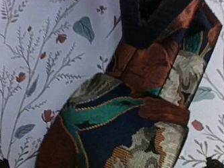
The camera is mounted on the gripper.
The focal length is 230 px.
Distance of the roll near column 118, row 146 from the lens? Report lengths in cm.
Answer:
10.4 centimeters
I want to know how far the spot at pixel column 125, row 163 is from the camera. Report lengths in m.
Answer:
0.101 meters
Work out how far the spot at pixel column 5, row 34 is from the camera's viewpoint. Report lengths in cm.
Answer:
24.5 centimeters
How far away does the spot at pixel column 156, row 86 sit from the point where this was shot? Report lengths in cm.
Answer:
16.5 centimeters
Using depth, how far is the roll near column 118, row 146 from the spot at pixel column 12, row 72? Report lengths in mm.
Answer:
161 millimeters
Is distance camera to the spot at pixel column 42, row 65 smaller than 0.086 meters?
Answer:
no
